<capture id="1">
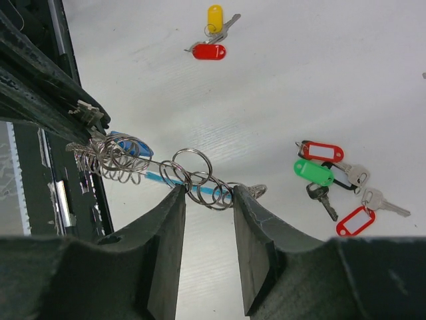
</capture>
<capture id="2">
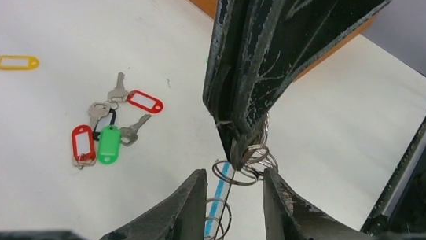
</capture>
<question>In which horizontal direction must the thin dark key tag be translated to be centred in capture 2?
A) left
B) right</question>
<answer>B)</answer>
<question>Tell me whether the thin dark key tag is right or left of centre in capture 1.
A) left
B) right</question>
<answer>B)</answer>
